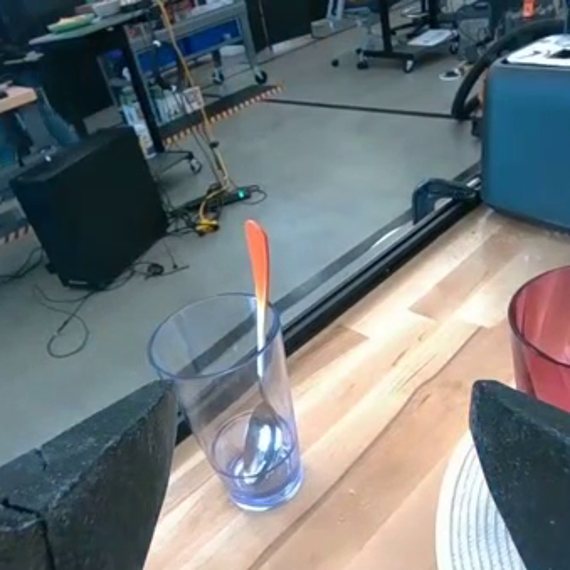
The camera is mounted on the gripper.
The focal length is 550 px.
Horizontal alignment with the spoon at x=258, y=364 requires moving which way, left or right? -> Left
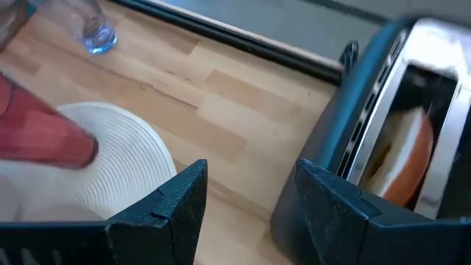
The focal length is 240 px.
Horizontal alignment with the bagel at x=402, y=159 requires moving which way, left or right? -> Right
